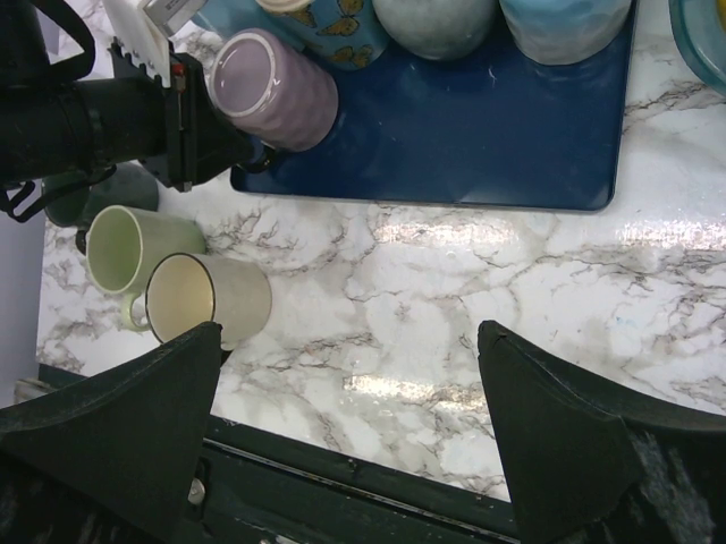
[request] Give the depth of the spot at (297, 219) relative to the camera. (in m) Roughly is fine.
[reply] 0.45 m
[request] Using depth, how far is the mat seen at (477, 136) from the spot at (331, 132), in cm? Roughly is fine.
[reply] 14 cm
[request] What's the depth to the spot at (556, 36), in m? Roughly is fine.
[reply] 0.30 m
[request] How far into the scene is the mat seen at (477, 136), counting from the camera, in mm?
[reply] 372 mm
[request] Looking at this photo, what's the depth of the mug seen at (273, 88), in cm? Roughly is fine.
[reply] 36 cm
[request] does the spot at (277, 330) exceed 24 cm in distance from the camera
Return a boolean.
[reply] true
